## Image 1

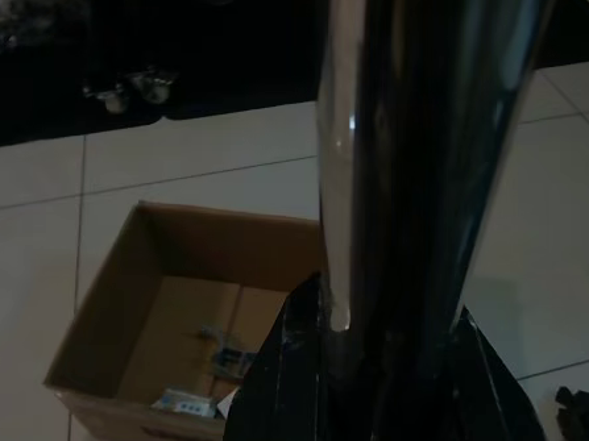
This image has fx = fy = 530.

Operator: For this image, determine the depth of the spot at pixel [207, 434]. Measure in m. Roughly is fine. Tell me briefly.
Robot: Somewhere near 0.53 m.
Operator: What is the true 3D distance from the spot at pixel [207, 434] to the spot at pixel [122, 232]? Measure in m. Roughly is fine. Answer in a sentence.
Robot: I'd say 0.26 m.
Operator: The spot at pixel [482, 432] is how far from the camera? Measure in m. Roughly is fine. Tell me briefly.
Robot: Approximately 0.06 m.
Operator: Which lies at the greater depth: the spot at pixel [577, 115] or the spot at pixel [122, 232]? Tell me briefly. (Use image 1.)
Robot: the spot at pixel [577, 115]
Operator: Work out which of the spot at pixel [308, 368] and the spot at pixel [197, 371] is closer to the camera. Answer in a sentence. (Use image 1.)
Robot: The spot at pixel [308, 368] is nearer the lens.
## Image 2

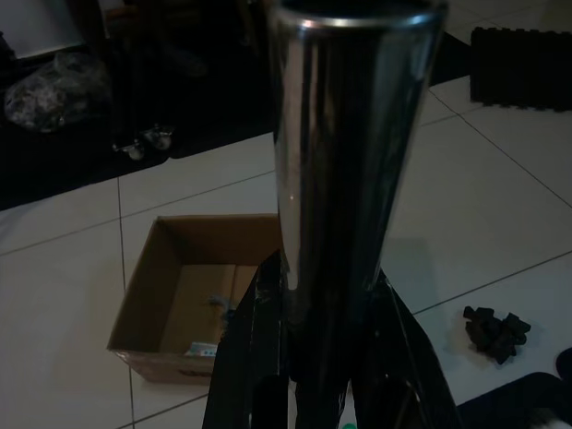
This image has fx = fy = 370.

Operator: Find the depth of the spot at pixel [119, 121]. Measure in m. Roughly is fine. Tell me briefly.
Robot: About 0.99 m from the camera.
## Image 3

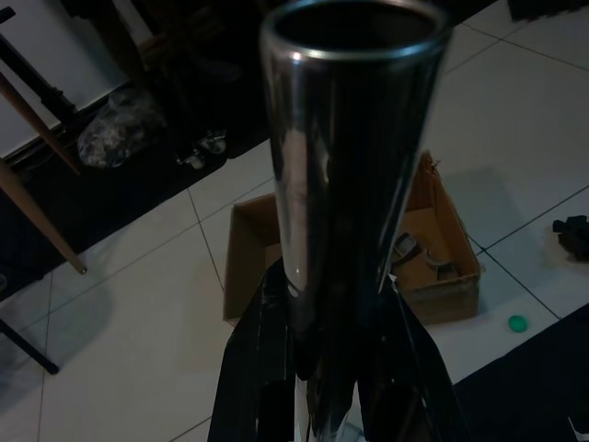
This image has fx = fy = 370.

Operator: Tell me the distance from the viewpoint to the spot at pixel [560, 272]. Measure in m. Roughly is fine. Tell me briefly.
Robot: Depth: 0.60 m.
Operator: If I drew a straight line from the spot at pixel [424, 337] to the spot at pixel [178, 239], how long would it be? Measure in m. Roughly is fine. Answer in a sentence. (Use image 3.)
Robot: My estimate is 0.97 m.
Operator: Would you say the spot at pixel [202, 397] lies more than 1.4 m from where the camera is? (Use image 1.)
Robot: No
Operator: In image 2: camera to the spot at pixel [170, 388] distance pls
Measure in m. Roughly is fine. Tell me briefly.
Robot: 0.63 m.
